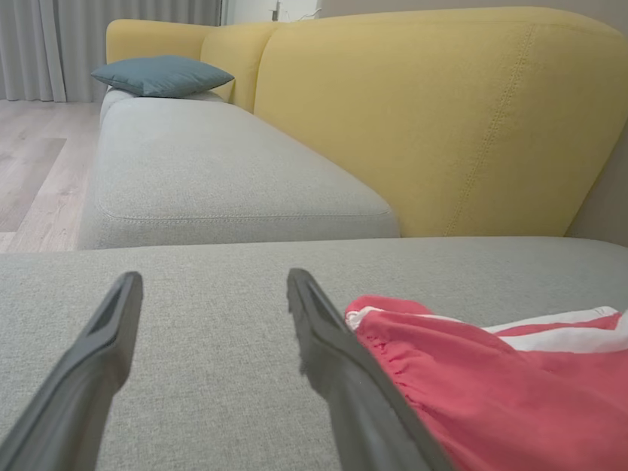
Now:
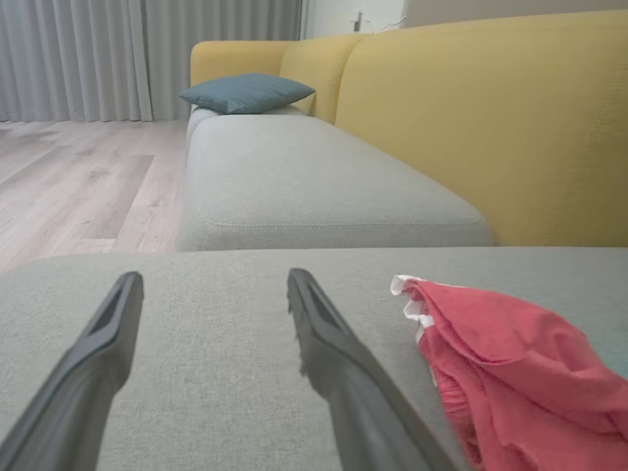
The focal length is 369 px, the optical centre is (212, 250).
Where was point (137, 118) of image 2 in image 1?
[48, 98]
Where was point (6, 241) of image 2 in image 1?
out of view
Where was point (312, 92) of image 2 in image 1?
[231, 79]
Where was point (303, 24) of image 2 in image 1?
[223, 10]
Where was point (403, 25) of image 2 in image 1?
[319, 15]
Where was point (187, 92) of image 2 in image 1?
[100, 71]
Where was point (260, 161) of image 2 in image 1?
[171, 147]
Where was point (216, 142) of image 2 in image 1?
[128, 126]
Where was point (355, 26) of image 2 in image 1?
[273, 15]
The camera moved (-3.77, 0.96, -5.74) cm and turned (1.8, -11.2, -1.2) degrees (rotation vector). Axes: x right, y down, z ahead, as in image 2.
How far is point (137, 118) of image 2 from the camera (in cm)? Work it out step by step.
In image 1: (48, 98)
Lens distortion: small
Without the rotation = (48, 98) rotated by (-1.8, 11.2, 1.2) degrees = (133, 118)
Shift in x = 133 − 137 = -4 px, too small to triangulate
Estimated depth ≈ 360.3 cm
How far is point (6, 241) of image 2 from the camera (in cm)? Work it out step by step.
In image 1: out of view, so can't triangulate
Estimated depth ≈ 128.9 cm
